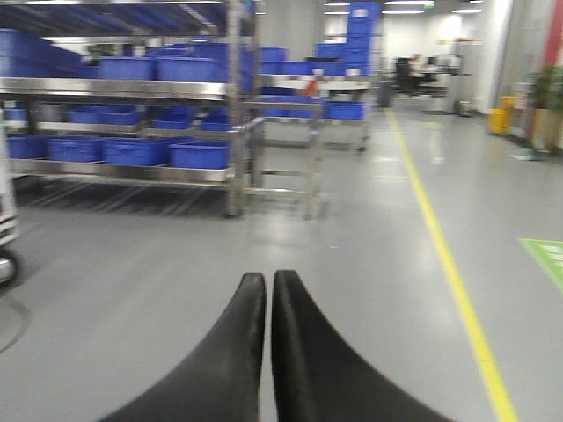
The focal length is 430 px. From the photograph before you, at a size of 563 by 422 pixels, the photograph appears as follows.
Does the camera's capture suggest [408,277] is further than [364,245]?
No

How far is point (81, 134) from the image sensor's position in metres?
3.758

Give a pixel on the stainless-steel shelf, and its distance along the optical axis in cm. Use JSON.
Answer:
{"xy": [133, 88], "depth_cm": 265.5}

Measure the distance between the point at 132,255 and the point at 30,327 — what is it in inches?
27.54

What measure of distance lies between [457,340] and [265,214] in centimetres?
160.8

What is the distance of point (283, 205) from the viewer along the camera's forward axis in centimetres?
324.9

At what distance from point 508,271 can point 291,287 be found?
2491mm

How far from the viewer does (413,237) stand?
2673mm

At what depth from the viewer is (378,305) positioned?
76.03 inches

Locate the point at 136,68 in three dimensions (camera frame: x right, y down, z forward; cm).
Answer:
(-82.8, -75.3, 265.6)

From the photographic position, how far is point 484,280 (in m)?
2.158

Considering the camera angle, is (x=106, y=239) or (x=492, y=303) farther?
(x=106, y=239)

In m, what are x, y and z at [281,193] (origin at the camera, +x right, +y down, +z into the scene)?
(0.053, 0.011, 3.032)

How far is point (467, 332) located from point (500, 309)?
27.3 cm

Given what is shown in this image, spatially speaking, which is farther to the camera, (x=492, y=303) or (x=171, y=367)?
(x=492, y=303)

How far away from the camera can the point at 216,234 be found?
8.818 ft

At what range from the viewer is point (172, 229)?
274.7cm

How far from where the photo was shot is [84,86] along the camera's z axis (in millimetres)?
2705
